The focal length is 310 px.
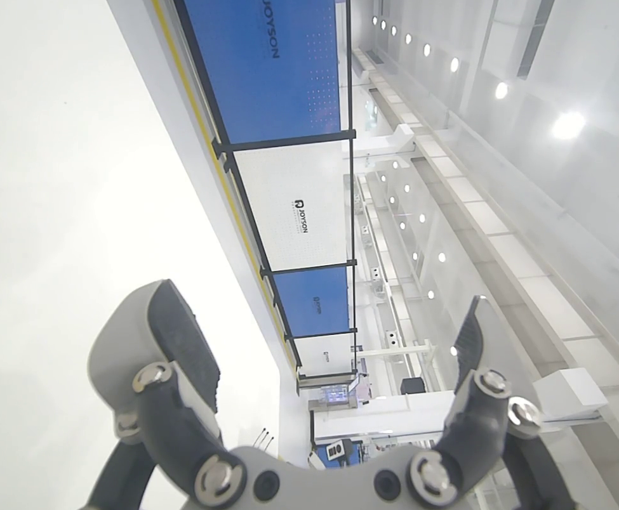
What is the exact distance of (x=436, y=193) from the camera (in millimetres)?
5264

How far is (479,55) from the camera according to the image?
4.018 meters

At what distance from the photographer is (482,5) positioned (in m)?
3.789

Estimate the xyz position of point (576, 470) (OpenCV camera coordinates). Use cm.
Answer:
(270.2, 216.0, 252.4)

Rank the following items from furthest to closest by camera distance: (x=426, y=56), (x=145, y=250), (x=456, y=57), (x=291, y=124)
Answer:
1. (x=426, y=56)
2. (x=456, y=57)
3. (x=291, y=124)
4. (x=145, y=250)

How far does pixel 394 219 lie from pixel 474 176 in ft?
6.872

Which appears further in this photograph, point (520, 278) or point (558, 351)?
point (520, 278)

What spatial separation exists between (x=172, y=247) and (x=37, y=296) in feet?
0.709

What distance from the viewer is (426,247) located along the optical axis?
5.301 m

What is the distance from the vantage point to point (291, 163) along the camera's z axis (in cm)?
220.7

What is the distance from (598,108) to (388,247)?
400.2cm

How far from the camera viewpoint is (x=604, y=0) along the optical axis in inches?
91.86

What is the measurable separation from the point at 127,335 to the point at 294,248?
2568 mm

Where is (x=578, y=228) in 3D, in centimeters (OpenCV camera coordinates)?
(279.9, -29.0, 288.7)

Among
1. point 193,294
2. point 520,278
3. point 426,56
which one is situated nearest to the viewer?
point 193,294

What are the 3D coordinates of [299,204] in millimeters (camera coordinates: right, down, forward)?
(-77, -398, 2395)

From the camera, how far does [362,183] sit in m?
6.736

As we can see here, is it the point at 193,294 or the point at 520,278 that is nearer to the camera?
the point at 193,294

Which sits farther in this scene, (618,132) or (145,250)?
(618,132)

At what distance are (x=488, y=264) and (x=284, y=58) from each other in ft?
12.106

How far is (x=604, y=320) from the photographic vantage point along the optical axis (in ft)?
8.762

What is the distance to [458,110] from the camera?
4801mm

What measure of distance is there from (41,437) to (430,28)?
6.658 m
